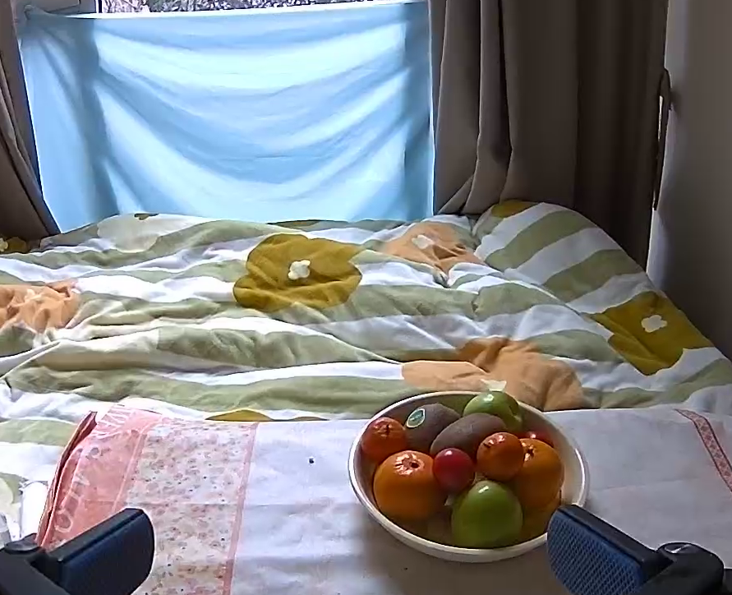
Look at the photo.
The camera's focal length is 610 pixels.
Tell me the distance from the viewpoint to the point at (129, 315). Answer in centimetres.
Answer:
Roughly 110.8 centimetres from the viewpoint.
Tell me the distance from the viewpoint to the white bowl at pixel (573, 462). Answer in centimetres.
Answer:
Roughly 48.4 centimetres from the viewpoint.
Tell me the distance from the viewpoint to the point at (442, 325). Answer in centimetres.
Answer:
Roughly 104.5 centimetres from the viewpoint.
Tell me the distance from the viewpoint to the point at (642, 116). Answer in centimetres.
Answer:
Roughly 144.0 centimetres from the viewpoint.
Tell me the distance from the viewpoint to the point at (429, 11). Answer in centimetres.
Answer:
Roughly 136.9 centimetres from the viewpoint.
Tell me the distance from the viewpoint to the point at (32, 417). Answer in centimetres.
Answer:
Roughly 88.7 centimetres from the viewpoint.
